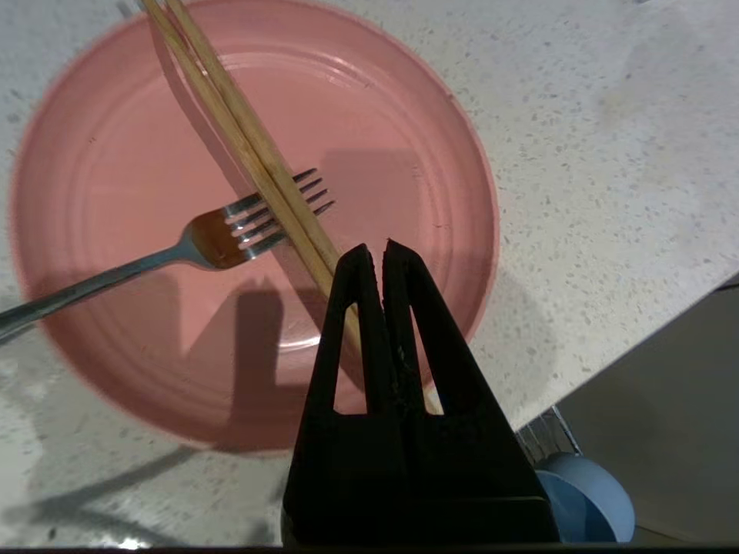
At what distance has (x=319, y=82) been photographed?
248 mm

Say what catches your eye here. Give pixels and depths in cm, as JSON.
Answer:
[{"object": "silver fork", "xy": [215, 238], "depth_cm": 21.3}, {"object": "pink plate", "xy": [115, 231], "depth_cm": 20.8}]

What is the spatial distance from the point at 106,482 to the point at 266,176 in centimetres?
14.3

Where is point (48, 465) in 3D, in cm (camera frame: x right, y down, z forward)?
(-13.1, 7.7, 19.2)

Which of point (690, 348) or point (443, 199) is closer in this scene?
point (443, 199)

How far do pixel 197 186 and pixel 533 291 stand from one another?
6.84 inches

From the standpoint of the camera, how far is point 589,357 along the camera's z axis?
0.849 ft

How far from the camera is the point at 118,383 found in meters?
0.18

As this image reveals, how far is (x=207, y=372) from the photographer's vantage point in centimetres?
20.4

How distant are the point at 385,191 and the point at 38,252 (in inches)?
6.02

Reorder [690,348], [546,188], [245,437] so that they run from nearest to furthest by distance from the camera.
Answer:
[245,437], [546,188], [690,348]

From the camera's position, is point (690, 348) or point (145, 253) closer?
point (145, 253)

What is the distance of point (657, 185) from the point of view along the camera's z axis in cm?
29.5

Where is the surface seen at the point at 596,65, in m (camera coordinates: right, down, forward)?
(0.133, -0.125, 0.304)

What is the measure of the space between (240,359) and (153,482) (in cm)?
6.3

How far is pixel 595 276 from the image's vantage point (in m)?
0.27

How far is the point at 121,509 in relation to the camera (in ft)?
0.64

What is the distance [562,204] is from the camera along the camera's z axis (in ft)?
0.90
